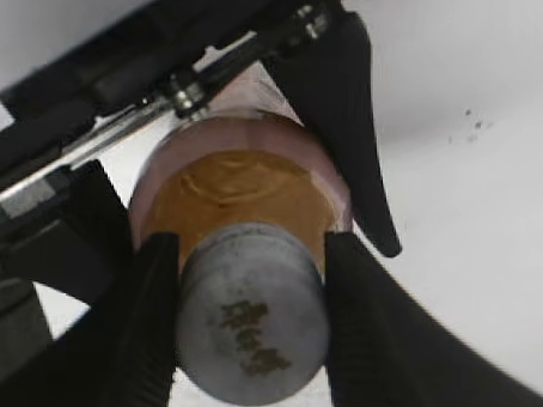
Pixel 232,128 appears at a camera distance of 134 millimetres.
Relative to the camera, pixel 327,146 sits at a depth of 145 millimetres.
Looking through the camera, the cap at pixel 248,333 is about 100 millimetres away.
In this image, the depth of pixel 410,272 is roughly 337 millimetres.
